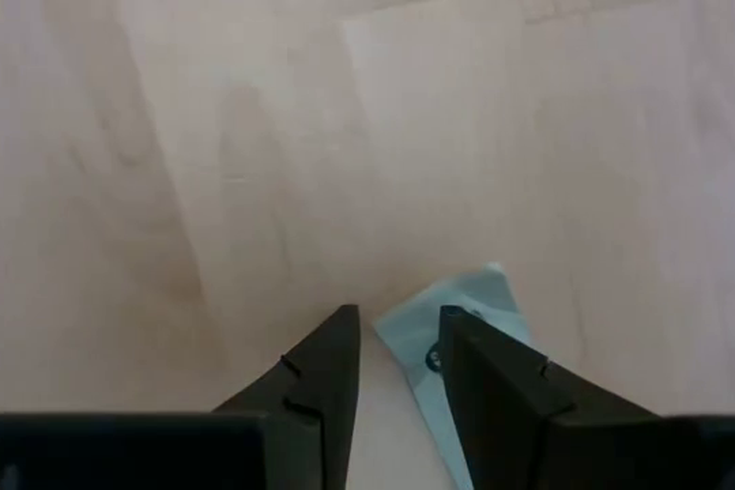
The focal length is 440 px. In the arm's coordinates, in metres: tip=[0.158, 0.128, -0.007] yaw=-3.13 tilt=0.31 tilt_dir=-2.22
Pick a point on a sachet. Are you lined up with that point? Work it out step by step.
Sachet: pixel (392, 331)
Going straight down, the gripper lands at: (386, 311)
Offset right in the image ≈ 0.002 m
Offset up in the image ≈ -0.006 m
Image right, in the arm's axes = (cos(yaw), sin(yaw)) = (cos(-3.13), sin(-3.13)) = (-1.000, -0.012)
Image up, in the arm's axes = (-sin(yaw), cos(yaw)) = (0.012, -1.000)
Move = offset right * image right + offset up * image up = 0.002 * (-1.000, -0.012) + (-0.006) * (0.012, -1.000) = (-0.002, 0.006) m
Target = tip + move = (0.158, 0.128) + (-0.002, 0.006) = (0.156, 0.134) m
Length of the move = sqrt((-0.002)^2 + 0.006^2) = 0.006 m
Lined up (within 0.02 m)? 0.006 < 0.02, so yes
